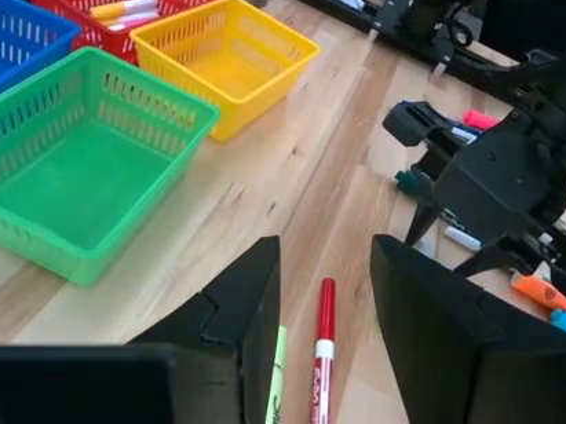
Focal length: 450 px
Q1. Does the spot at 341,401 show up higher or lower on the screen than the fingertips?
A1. Lower.

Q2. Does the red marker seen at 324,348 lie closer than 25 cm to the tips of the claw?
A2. Yes.

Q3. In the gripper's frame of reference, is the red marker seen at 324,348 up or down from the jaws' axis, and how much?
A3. Down 13.4 cm.

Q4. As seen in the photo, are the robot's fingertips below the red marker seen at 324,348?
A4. No.

